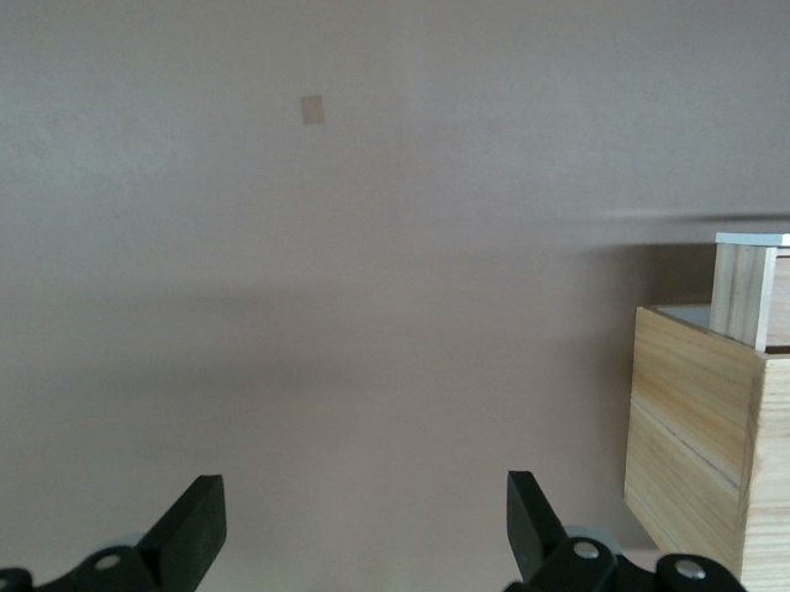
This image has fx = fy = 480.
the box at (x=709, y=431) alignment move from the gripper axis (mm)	right: 292, then down: 79
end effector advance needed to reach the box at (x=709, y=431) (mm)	262
